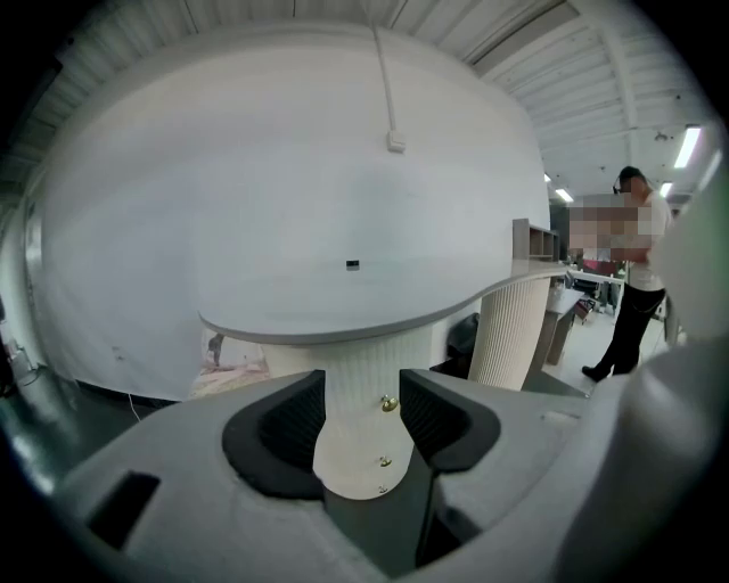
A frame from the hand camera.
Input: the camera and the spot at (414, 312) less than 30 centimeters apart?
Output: Yep.
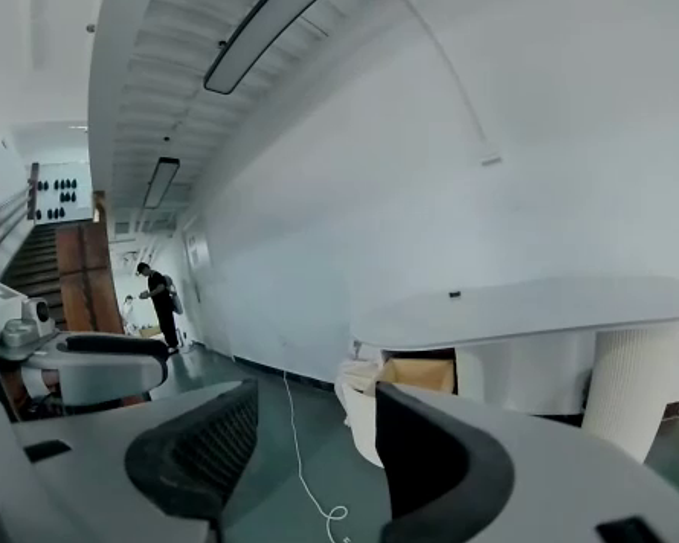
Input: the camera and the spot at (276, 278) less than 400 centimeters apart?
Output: Yep.
